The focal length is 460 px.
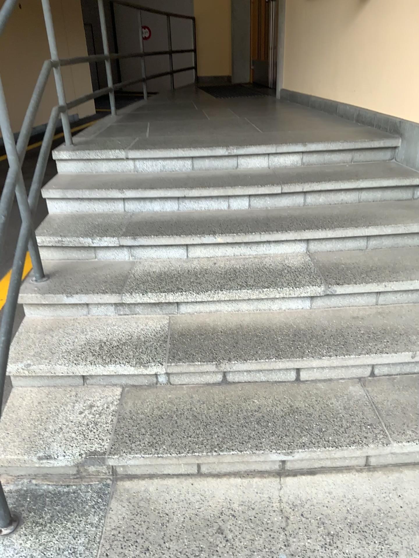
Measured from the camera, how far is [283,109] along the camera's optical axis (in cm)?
403

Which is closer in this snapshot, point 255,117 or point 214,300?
point 214,300

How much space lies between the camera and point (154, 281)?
2168 millimetres

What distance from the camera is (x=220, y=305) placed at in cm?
212

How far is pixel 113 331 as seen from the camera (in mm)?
2008

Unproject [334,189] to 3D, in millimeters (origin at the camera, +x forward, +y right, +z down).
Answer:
(2584, 699, -465)

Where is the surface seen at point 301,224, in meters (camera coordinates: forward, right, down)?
(2.40, 0.48, -0.25)

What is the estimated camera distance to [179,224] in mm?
2383

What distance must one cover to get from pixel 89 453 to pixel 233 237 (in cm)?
121

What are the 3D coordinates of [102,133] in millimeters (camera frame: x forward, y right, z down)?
(3209, -734, -971)

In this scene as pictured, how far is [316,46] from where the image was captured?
3.86m

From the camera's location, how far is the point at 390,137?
283cm

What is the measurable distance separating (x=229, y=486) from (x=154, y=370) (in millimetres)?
502

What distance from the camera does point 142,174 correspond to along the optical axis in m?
2.68

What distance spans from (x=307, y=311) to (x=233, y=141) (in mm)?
1302

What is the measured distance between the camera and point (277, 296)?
210 centimetres

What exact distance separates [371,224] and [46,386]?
1734mm

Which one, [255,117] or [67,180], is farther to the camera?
[255,117]

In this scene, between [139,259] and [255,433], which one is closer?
[255,433]

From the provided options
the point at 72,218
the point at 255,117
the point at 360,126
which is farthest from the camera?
the point at 255,117

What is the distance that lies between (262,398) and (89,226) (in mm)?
1261

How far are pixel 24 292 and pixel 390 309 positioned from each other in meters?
1.65

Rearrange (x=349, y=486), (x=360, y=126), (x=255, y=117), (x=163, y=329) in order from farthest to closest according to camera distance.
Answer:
(x=255, y=117) → (x=360, y=126) → (x=163, y=329) → (x=349, y=486)
